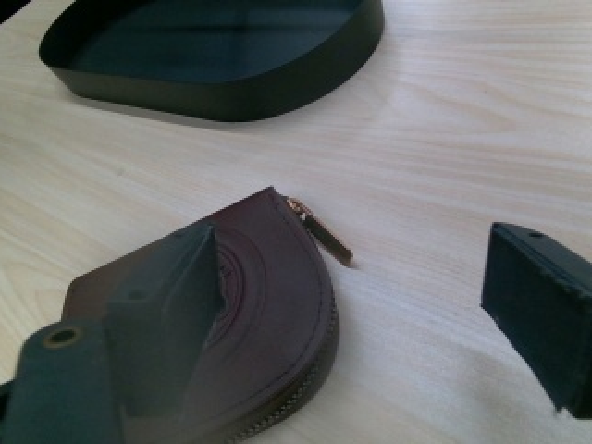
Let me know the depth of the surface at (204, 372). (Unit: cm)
Roughly 13.3 centimeters from the viewpoint.
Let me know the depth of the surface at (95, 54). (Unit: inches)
The depth is 14.5 inches.
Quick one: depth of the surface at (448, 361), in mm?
The surface at (448, 361) sits about 134 millimeters away.
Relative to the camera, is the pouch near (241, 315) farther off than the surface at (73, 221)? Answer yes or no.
no
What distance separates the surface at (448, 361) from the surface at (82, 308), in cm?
Just about 14.1 centimeters.
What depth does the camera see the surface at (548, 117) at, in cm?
About 17.5 centimeters.
